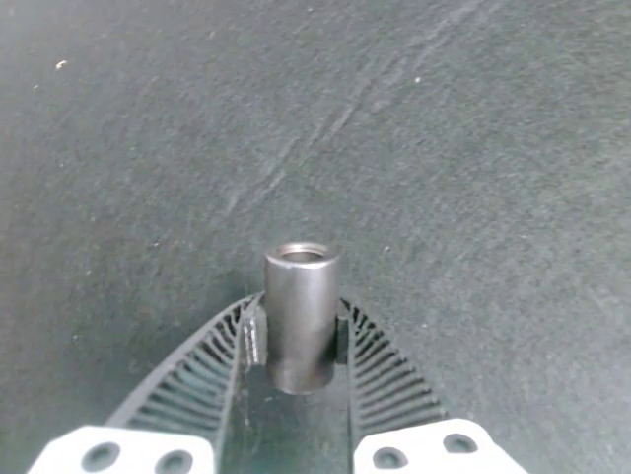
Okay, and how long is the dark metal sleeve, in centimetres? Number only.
4.2
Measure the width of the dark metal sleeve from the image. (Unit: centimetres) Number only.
1.8
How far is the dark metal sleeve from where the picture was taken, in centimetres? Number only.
11.6
